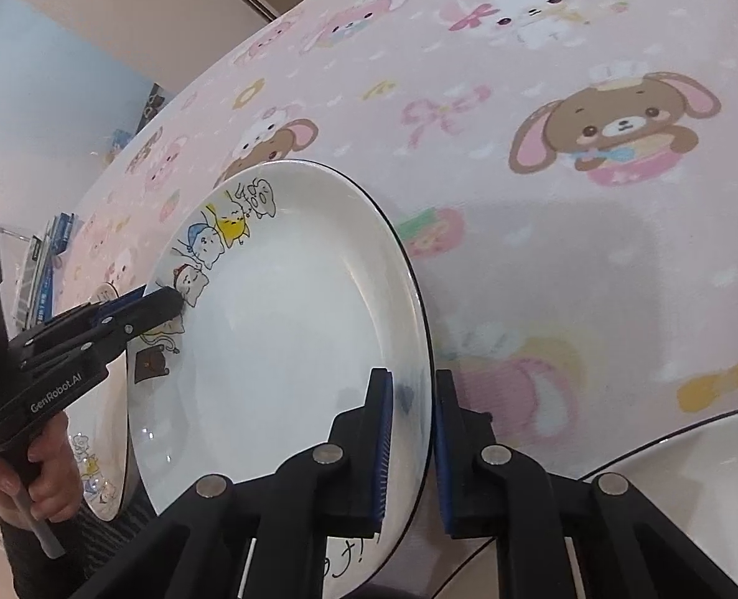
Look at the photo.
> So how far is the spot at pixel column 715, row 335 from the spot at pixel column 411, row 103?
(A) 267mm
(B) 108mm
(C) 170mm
(C)
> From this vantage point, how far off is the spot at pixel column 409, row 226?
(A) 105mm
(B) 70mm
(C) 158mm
(C)
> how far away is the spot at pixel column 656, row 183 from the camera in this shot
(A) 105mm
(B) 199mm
(A)
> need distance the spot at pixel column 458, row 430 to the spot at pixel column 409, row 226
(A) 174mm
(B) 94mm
(B)
